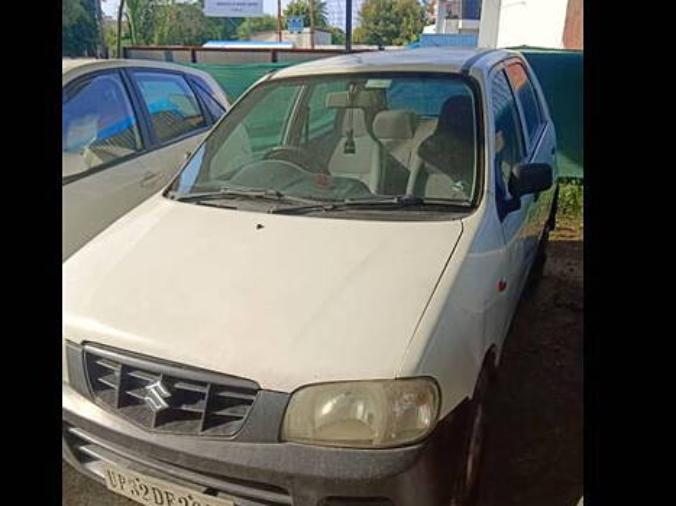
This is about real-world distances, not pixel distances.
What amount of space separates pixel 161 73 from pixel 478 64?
2160 mm

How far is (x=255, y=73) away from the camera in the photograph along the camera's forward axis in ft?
24.6

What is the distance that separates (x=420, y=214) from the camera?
7.15 ft

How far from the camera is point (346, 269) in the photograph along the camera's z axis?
6.08 ft

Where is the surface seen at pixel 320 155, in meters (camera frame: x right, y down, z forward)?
(-0.08, -0.46, 2.70)

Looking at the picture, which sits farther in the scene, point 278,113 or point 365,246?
point 278,113

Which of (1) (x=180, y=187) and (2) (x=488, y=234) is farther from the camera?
(1) (x=180, y=187)

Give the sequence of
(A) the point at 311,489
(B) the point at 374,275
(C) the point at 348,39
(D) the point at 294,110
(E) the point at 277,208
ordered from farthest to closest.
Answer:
(C) the point at 348,39, (D) the point at 294,110, (E) the point at 277,208, (B) the point at 374,275, (A) the point at 311,489

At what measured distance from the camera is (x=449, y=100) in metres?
2.63

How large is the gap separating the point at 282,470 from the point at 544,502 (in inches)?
47.5

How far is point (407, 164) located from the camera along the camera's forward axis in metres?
2.47

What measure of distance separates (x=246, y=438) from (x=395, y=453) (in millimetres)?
403

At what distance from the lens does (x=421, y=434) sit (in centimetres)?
149

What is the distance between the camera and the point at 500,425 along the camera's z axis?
259 centimetres

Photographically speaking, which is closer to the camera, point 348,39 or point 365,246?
point 365,246

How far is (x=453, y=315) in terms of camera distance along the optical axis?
1.68m

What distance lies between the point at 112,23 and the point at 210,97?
22872 millimetres

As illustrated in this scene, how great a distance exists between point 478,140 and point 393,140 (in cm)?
40

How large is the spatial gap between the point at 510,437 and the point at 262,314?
1458 millimetres

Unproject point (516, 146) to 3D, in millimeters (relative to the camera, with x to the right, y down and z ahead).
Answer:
(883, -526, 2834)

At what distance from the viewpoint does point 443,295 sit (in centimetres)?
170

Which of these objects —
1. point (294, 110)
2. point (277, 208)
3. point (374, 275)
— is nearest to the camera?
point (374, 275)

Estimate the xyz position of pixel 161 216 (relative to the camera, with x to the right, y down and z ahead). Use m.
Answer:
(-0.74, -0.15, 2.33)
